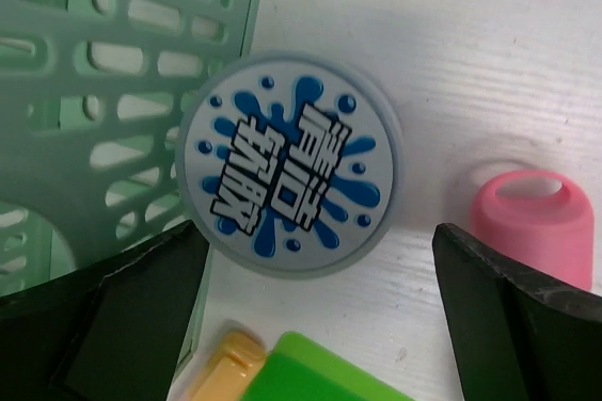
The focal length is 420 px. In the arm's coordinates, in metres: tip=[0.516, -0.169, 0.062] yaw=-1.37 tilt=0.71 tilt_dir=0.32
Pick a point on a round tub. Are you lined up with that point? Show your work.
Round tub: at (288, 164)
Where the gripper would land if lowered straight down: (318, 231)
Offset right in the picture ~ -0.002 m
Offset up in the picture ~ 0.028 m
Picture right, in the arm's axes = (cos(yaw), sin(yaw)) = (cos(-1.37), sin(-1.37)) = (0.199, -0.980)
Picture up, in the arm's axes = (-sin(yaw), cos(yaw)) = (0.980, 0.199)
Move = offset right * picture right + offset up * picture up = -0.002 * (0.199, -0.980) + 0.028 * (0.980, 0.199) = (0.027, 0.008) m
Target = tip + move = (0.516, -0.169) + (0.027, 0.008) = (0.543, -0.161) m
Length of the move = sqrt(0.027**2 + 0.008**2) = 0.028 m
Lined up (within 0.02 m)? 0.028 >= 0.02, so no
